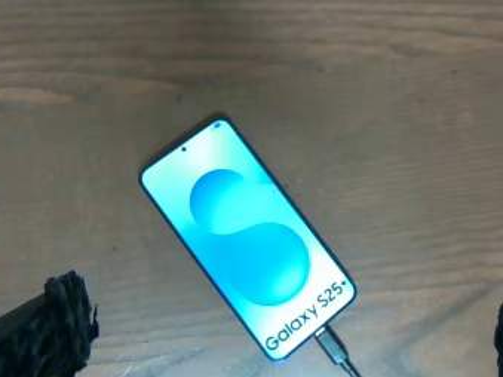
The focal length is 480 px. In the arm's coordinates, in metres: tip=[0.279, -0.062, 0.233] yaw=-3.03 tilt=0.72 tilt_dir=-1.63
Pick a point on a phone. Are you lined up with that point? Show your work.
Phone: at (272, 267)
Going straight down, the gripper lands at: (239, 286)
Offset right in the picture ≈ 0.020 m
Offset up in the picture ≈ 0.012 m
Picture right, in the arm's axes = (cos(yaw), sin(yaw)) = (cos(-3.03), sin(-3.03)) = (-0.994, -0.111)
Picture up, in the arm's axes = (-sin(yaw), cos(yaw)) = (0.111, -0.994)
Move = offset right × picture right + offset up × picture up = 0.020 × (-0.994, -0.111) + 0.012 × (0.111, -0.994) = (-0.019, -0.014) m
Target = tip + move = (0.279, -0.062) + (-0.019, -0.014) = (0.260, -0.076) m
Length of the move = √((-0.019)² + (-0.014)²) = 0.024 m
Lined up (within 0.02 m)? 0.024 ≥ 0.02, so no
